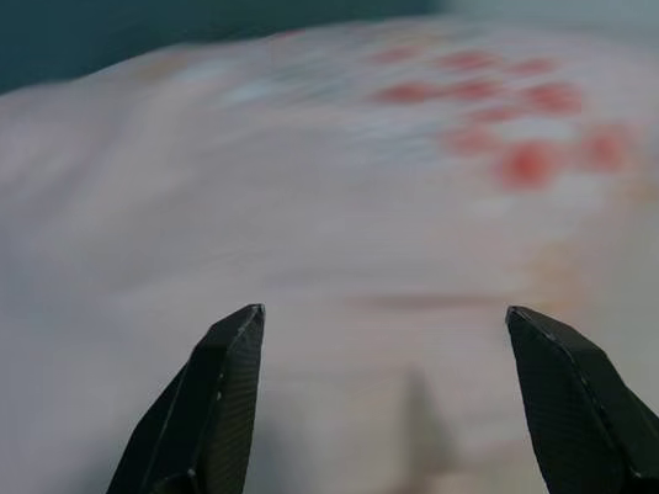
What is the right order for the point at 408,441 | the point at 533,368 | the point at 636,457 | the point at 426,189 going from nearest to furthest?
the point at 636,457
the point at 533,368
the point at 408,441
the point at 426,189

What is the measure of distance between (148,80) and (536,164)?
227 millimetres

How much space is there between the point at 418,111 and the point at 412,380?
0.159 m

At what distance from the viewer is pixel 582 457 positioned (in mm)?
76

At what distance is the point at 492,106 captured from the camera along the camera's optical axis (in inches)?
10.85

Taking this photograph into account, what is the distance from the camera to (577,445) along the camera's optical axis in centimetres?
7.7

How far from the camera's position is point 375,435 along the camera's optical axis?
145 millimetres

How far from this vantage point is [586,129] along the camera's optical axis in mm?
305

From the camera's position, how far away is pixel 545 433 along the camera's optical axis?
0.089 m

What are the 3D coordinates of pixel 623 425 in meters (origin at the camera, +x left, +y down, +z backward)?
(-0.042, 0.026, -0.070)

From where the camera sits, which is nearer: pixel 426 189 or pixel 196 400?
pixel 196 400

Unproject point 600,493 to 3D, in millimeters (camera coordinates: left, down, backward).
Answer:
(-40, 36, -71)

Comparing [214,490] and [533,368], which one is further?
[533,368]

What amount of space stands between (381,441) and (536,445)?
6.0cm

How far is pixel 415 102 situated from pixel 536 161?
0.071m

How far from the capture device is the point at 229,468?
0.080 m

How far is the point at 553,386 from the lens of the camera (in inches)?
3.38

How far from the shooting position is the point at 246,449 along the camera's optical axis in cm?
8.9

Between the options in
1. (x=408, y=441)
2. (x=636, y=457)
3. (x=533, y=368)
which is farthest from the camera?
(x=408, y=441)

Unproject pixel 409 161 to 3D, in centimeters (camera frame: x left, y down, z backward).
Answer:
(-3.6, -3.8, -22.6)

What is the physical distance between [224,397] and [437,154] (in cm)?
18.0

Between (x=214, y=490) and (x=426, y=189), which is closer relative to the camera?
(x=214, y=490)
